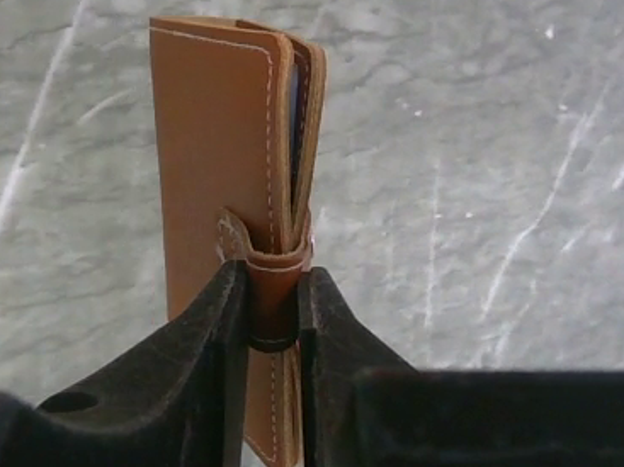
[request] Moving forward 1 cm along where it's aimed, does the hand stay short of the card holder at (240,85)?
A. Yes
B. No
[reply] A
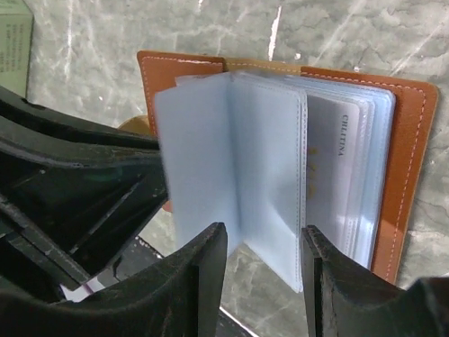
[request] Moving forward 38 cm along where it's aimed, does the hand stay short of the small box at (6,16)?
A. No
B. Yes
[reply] A
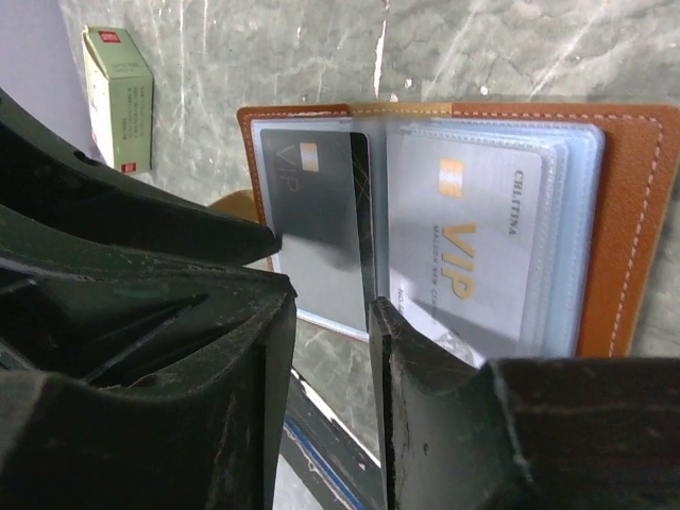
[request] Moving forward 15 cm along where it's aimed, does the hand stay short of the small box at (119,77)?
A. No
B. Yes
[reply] B
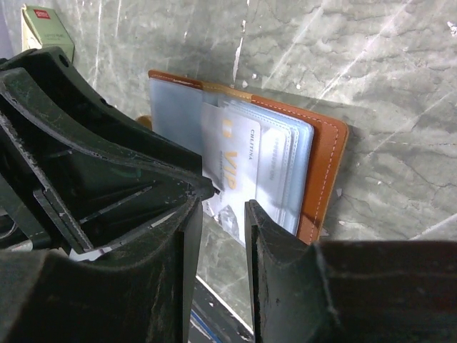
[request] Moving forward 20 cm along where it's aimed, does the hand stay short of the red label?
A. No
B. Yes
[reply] B
